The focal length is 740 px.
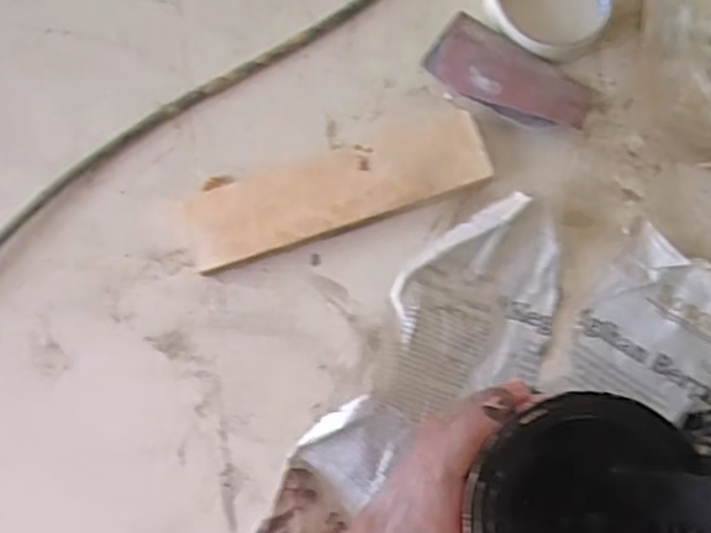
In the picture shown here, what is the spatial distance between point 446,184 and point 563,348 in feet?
0.407

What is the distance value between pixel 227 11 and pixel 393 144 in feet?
0.477

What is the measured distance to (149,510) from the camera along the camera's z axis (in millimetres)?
435

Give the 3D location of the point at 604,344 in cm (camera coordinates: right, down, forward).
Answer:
(15.4, 4.8, 45.5)

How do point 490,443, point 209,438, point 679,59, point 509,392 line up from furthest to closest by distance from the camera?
point 209,438 > point 679,59 > point 509,392 > point 490,443

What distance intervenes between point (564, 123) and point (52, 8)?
0.337 meters

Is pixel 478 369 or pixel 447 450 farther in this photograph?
pixel 478 369

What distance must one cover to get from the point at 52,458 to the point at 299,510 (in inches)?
5.99

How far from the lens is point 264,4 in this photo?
0.488 metres

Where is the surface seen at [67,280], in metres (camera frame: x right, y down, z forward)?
(-0.176, 0.009, 0.449)

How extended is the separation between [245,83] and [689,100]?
265 mm

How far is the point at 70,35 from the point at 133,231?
0.136m

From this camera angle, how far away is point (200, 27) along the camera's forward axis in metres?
0.485

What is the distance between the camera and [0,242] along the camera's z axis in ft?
1.467

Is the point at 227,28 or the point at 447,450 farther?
the point at 227,28

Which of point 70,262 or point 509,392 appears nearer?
point 509,392

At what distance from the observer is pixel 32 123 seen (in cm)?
46.9

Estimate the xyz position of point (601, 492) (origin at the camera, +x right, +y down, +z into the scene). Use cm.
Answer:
(12.3, 11.3, 36.8)

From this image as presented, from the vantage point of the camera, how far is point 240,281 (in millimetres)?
456

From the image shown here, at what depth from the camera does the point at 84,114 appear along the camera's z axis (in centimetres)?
46.9

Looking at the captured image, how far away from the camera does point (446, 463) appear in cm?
31.9

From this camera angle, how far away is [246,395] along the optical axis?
444mm

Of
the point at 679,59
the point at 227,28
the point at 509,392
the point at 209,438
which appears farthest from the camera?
the point at 227,28
